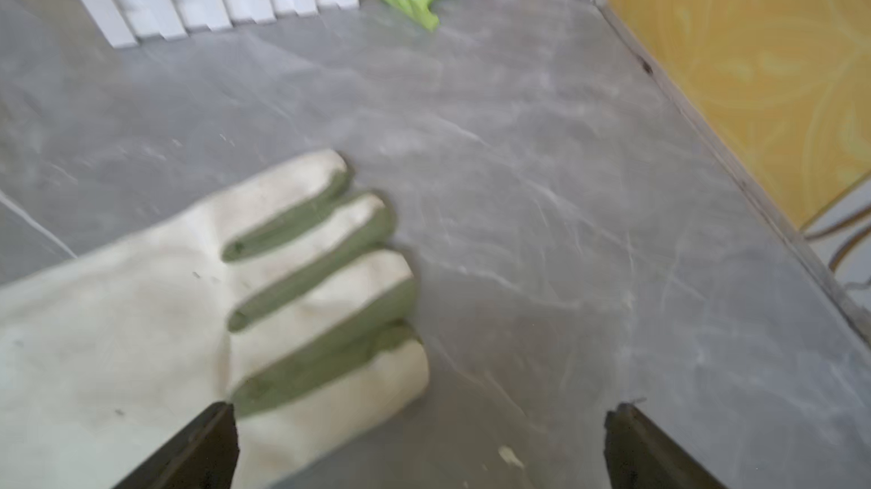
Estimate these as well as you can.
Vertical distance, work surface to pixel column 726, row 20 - 4.1 cm
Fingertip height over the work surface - 8.2 cm
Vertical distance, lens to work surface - 18.8 cm
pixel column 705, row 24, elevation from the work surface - 3.1 cm
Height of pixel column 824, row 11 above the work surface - 7.5 cm
